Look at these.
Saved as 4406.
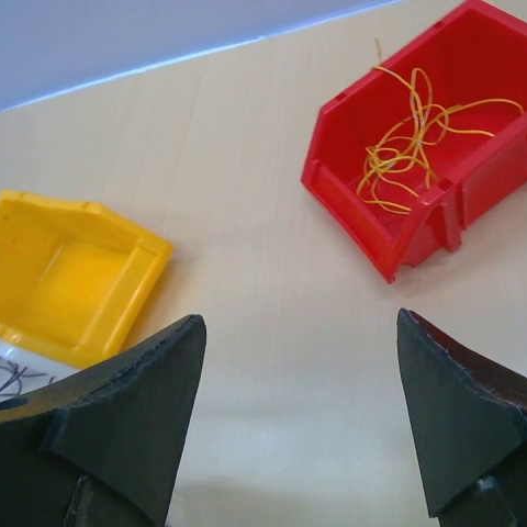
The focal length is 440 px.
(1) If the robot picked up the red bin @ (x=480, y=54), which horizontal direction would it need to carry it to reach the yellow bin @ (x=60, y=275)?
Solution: left
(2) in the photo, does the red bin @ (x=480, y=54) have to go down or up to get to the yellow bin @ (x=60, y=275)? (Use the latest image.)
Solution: down
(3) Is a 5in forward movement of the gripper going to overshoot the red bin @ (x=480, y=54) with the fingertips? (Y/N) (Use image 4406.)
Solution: N
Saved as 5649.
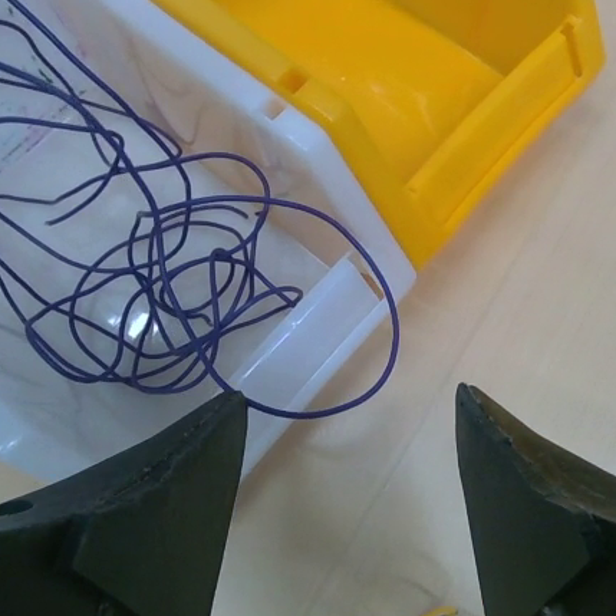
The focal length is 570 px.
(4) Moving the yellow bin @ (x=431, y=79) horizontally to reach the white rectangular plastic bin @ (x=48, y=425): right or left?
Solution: left
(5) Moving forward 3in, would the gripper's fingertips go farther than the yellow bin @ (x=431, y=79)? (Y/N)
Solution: N
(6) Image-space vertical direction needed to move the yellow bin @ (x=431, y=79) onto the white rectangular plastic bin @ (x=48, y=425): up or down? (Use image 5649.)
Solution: down
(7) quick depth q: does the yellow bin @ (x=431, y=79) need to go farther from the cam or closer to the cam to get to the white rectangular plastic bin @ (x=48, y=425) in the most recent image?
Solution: closer
